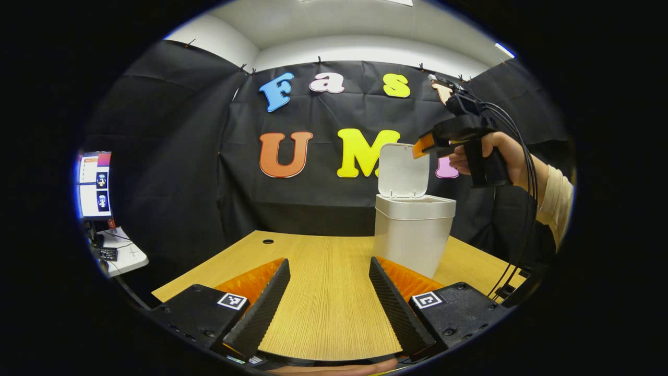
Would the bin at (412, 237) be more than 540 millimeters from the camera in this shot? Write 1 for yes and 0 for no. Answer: 0
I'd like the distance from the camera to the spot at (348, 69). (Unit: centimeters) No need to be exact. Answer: 87 centimeters.
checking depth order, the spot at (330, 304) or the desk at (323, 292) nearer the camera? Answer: The spot at (330, 304).
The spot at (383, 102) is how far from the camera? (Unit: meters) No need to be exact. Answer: 0.86 meters.
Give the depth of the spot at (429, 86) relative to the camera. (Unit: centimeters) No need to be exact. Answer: 85 centimeters.
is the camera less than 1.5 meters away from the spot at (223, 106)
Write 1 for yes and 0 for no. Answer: 1
